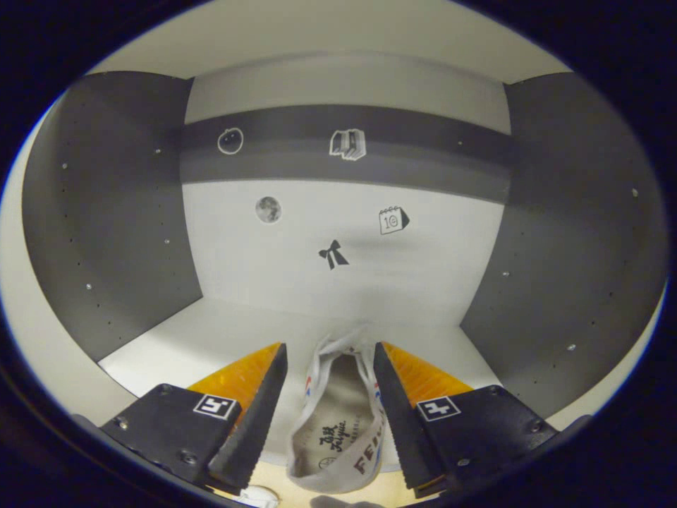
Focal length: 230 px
Input: what depth is the point at [333, 236] at
I need it in cm. No need to be exact.
Output: 30 cm
Input: Which one is closer to the lens, the point at [175, 265] or the point at [471, 124], in this image?
Output: the point at [471, 124]
Input: Camera-to-point at [520, 241] range (cm)? No need to be exact.
Output: 21 cm
Input: I need to know: is the point at [429, 264] nearer the camera than the point at [392, 324] is? (Y/N)
Output: Y
